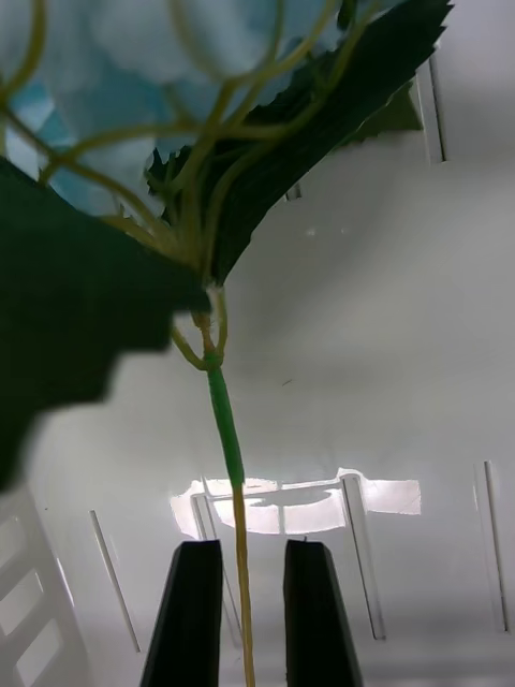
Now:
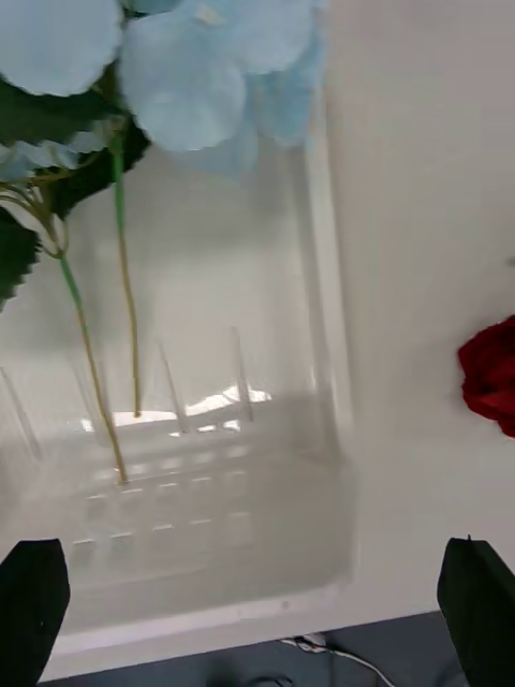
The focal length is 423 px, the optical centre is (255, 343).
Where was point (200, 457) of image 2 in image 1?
[404, 685]
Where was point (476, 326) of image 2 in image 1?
out of view
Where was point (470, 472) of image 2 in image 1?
out of view
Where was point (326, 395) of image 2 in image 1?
out of view
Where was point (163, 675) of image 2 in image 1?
out of view
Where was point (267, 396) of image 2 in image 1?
out of view
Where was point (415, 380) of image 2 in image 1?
out of view
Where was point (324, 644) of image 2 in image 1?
out of view
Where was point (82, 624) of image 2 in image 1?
out of view
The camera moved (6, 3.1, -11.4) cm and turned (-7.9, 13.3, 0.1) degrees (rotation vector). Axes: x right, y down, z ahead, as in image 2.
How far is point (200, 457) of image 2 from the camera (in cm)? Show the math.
Same point in image 1: (404, 685)
Lens distortion: too large to triangulate
Depth ≈ 31.5 cm
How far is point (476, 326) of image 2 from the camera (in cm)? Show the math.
Same point in image 1: out of view, so can't triangulate
Depth ≈ 30.8 cm
